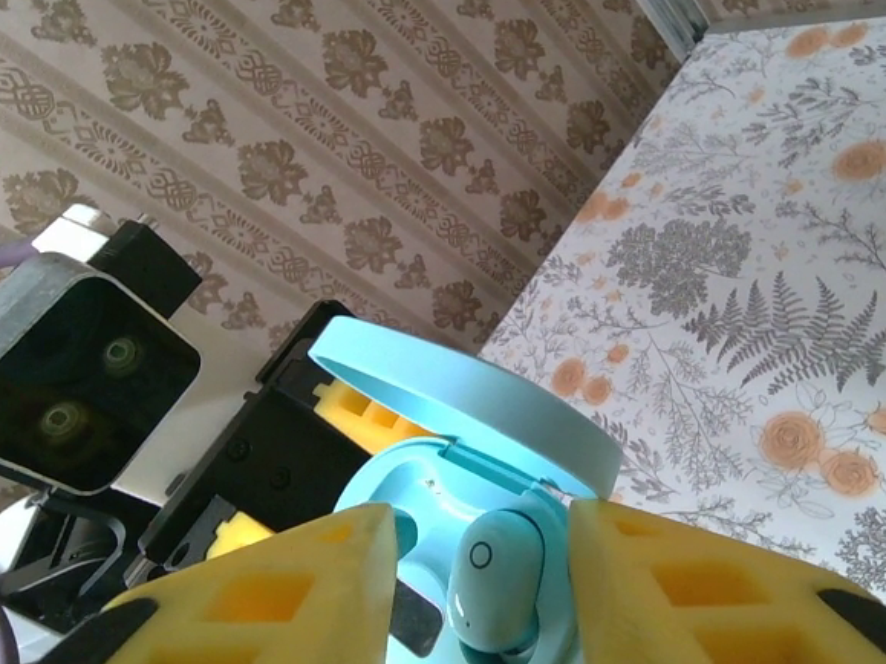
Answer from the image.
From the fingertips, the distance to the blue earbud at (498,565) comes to 6 mm.
